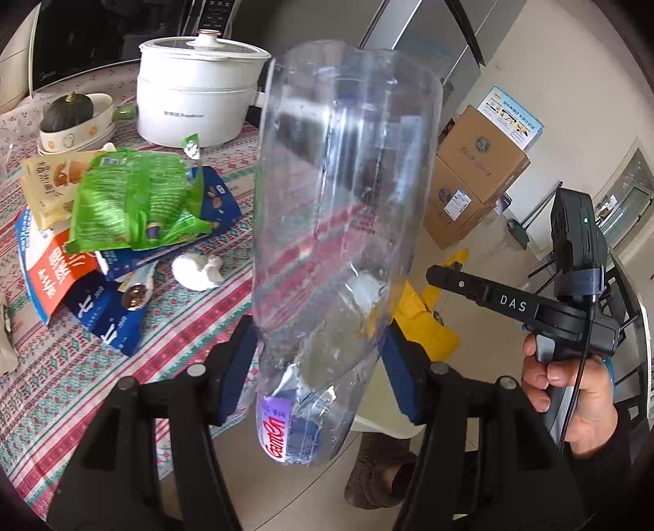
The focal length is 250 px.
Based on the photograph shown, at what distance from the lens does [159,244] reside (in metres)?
0.189

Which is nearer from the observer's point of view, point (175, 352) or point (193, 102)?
point (175, 352)

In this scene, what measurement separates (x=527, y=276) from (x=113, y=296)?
2319mm

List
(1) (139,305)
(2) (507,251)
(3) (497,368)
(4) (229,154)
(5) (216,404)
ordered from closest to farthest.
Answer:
(5) (216,404) < (1) (139,305) < (4) (229,154) < (3) (497,368) < (2) (507,251)

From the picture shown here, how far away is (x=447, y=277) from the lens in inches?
7.65

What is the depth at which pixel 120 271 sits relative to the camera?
0.174 meters

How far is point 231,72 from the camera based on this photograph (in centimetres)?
27.8

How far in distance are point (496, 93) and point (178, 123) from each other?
112.5 centimetres

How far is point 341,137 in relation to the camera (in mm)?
71

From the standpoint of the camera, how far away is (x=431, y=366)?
0.259ft

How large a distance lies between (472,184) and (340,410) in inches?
42.73

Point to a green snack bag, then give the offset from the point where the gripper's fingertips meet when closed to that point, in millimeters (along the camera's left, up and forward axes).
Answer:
[131, 204], offset (167, 82, 49)

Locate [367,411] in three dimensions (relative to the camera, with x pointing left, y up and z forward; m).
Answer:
(-0.066, -0.200, 0.276)

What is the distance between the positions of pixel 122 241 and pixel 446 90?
1012 millimetres

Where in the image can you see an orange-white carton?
[53, 270]

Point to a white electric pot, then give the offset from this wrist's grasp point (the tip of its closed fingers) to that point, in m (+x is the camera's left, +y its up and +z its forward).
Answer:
(196,94), offset (0.173, 0.270, 0.147)

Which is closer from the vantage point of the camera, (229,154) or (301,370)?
(301,370)

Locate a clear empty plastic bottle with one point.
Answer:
[343,213]

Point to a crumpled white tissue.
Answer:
[196, 272]

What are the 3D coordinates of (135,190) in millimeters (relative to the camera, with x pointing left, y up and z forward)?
(175, 64, 191)

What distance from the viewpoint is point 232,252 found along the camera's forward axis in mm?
283

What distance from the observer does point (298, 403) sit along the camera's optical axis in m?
0.102

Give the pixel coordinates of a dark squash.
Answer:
(70, 112)
